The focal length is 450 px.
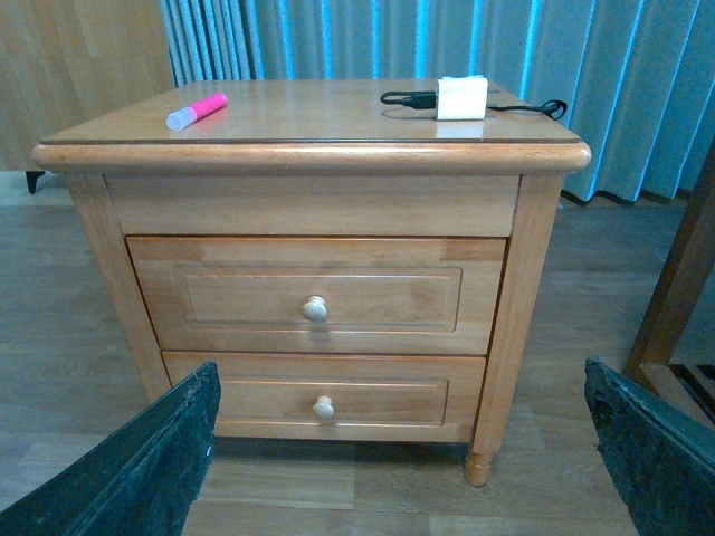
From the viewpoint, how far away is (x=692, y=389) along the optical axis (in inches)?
27.38

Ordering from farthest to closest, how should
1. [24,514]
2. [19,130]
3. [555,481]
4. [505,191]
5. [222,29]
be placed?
[19,130]
[222,29]
[555,481]
[505,191]
[24,514]

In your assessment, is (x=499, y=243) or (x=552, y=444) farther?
(x=552, y=444)

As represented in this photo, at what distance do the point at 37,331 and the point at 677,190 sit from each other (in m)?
1.84

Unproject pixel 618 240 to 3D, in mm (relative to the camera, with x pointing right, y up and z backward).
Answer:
(735, 93, -1247)

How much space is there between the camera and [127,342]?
502mm

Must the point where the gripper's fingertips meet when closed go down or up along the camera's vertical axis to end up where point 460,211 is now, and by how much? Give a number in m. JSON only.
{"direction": "up", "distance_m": 0.078}

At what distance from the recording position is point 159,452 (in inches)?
3.03

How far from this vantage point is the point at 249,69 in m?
1.32

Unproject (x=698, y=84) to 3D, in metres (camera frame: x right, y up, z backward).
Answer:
(0.960, 0.534, -1.242)

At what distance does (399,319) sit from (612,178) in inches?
50.94

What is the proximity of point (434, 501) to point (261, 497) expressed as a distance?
0.24 m

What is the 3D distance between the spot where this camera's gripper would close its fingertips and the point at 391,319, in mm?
370

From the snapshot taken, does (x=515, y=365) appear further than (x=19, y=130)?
No

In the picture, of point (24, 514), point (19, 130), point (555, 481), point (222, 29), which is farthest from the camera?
point (19, 130)

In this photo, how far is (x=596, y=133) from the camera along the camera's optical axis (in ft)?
4.43

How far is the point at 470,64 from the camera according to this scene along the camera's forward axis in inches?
50.54

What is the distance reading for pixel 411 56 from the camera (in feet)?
4.21

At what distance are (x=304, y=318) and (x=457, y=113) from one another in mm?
256

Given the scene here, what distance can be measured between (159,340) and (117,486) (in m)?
0.47

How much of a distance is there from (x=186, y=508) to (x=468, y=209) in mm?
352

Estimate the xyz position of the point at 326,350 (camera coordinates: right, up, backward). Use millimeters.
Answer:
(-35, -85, -497)

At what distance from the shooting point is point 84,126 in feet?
1.43

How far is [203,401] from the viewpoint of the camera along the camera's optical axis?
92mm

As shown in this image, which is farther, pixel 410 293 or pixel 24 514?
pixel 410 293

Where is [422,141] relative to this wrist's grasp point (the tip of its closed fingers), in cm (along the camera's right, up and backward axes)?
(4.6, 13.2, -26.7)

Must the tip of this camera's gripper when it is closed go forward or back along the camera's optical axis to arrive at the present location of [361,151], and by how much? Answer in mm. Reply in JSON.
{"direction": "forward", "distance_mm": 264}
